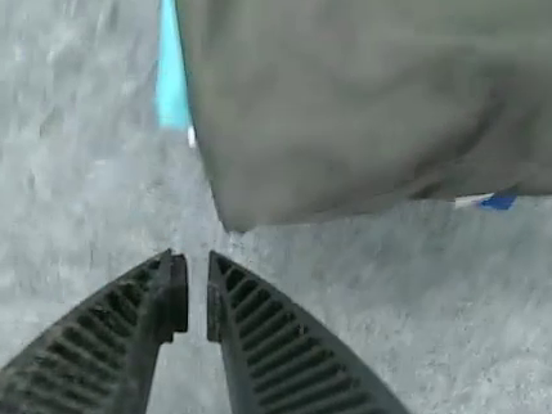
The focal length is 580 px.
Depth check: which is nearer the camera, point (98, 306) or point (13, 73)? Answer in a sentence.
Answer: Of the two, point (98, 306) and point (13, 73), the one nearest the camera is point (98, 306).
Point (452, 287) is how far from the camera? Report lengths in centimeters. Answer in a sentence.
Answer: The distance between the camera and point (452, 287) comes out to 33.0 cm.
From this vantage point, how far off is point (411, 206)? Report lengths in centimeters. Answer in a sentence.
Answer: Seen from the camera, point (411, 206) lies at a depth of 32.8 cm.
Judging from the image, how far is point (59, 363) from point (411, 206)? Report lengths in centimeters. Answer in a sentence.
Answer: Point (59, 363) and point (411, 206) sit about 26.0 cm from each other.
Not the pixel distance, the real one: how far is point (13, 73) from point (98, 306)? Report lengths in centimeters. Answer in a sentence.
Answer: Measured point to point, point (13, 73) and point (98, 306) are 22.0 cm apart.
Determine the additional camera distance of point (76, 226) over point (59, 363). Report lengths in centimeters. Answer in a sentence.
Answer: Behind point (59, 363), at a greater camera distance, sits point (76, 226), by 19.4 cm.
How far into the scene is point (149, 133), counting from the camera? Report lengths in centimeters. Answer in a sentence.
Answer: Point (149, 133) lies at roughly 29.9 cm from the camera.
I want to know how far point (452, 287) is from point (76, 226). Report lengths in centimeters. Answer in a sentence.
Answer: The distance separating point (452, 287) and point (76, 226) is roughly 20.3 cm.
